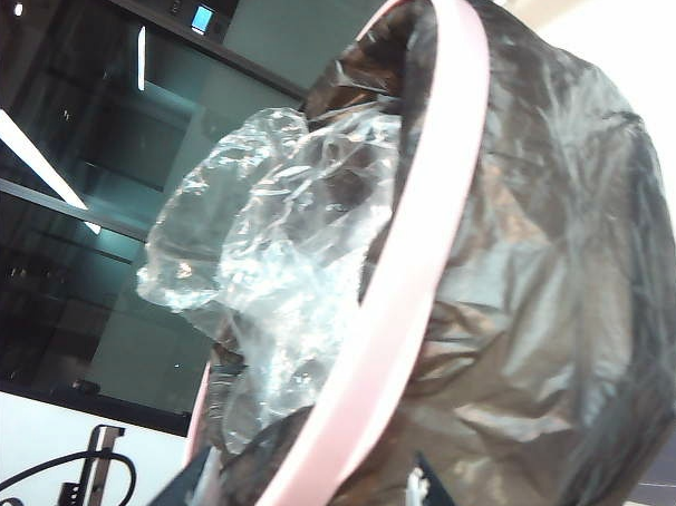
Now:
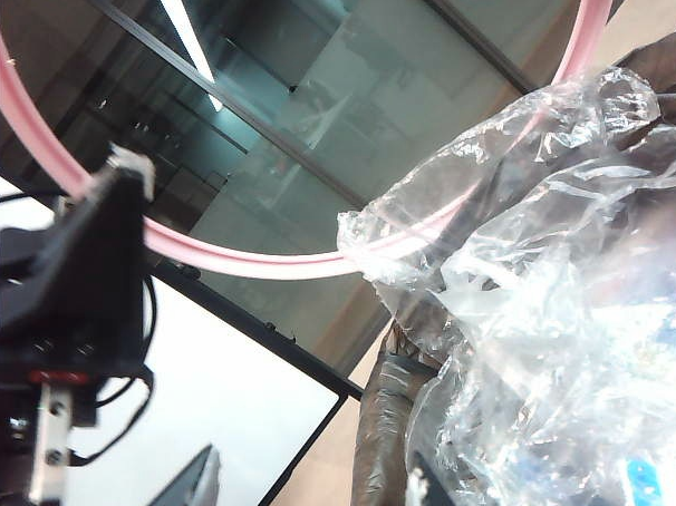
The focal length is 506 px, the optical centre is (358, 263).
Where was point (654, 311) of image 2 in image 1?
[357, 253]
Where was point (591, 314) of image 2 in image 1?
[319, 271]
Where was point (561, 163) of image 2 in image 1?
[257, 177]
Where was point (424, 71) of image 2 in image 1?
hidden
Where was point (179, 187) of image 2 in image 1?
[72, 320]
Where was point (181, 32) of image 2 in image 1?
[37, 170]
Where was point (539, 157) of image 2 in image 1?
[239, 177]
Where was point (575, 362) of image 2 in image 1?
[309, 306]
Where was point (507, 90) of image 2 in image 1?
hidden
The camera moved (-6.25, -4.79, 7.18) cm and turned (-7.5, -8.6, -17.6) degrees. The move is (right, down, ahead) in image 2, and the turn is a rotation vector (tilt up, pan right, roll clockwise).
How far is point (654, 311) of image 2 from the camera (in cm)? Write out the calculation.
Match in image 1: (357, 253)
Lens distortion: small
Without the rotation = (357, 253) rotated by (7.5, 8.6, 17.6) degrees = (446, 199)
Shift in x = 446 - 654 = -208 px
Pixels from centre = 446 - 358 = 88 px
Depth = (focal length * move right - pixels from centre * move ahead) / shift = (506 * (-6.25) - 88 * 7.18) / (-208) = (-3162.5 - 631.84) / (-208) = -3794.34 / (-208) = 18.2 cm
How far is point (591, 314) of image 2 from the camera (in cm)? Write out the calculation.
Match in image 1: (319, 271)
Lens distortion: small
Without the rotation = (319, 271) rotated by (7.5, 8.6, 17.6) degrees = (404, 205)
Shift in x = 404 - 591 = -187 px
Pixels from centre = 404 - 358 = 46 px
Depth = (focal length * move right - pixels from centre * move ahead) / shift = (506 * (-6.25) - 46 * 7.18) / (-187) = (-3162.5 - 330.28) / (-187) = -3492.78 / (-187) = 18.7 cm
